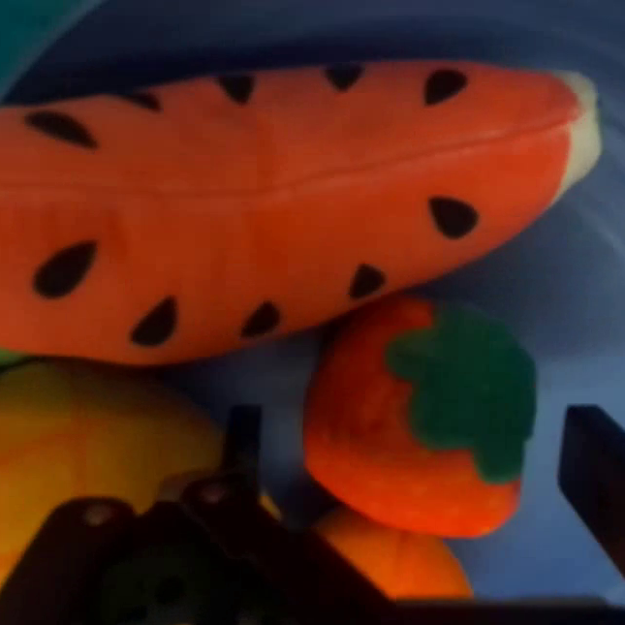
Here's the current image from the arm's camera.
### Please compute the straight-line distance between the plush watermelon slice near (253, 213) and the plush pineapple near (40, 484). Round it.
~7 cm

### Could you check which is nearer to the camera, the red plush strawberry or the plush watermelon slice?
The plush watermelon slice

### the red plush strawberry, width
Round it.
~5 cm

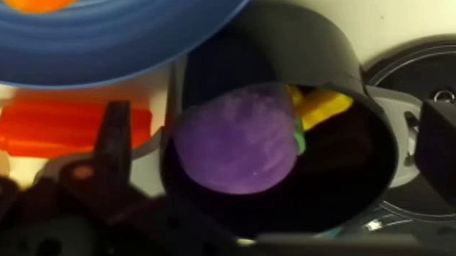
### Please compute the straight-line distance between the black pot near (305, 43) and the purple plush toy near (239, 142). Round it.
~6 cm

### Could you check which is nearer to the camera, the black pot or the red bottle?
The black pot

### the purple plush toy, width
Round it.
~6 cm

